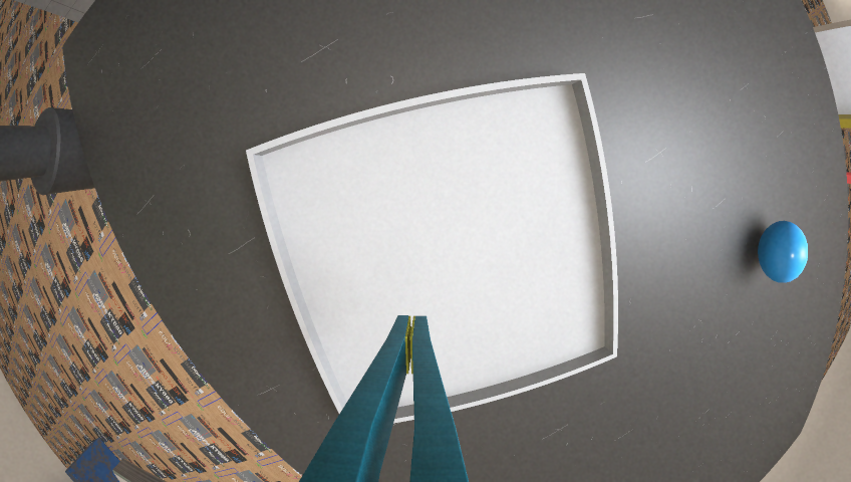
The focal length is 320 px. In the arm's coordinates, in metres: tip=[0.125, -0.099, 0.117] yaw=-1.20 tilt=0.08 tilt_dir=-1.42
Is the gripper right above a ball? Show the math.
Ball: pixel (780, 251)
Spot straight below the gripper: (411, 287)
Offset right in the image ~ 0.360 m
Offset up in the image ~ 0.019 m
Image right, in the arm's axes = (cos(yaw), sin(yaw)) = (cos(-1.20), sin(-1.20)) = (0.362, -0.932)
Image up, in the arm's axes = (-sin(yaw), cos(yaw)) = (0.932, 0.362)
Move = offset right * image right + offset up * image up = 0.360 * (0.362, -0.932) + 0.019 * (0.932, 0.362) = (0.148, -0.329) m
Goal = tip + move = (0.125, -0.099) + (0.148, -0.329) = (0.273, -0.428) m
Length of the move = sqrt(0.148**2 + (-0.329)**2) = 0.361 m
Lined up (within 0.02 m)? 0.361 >= 0.02, so no
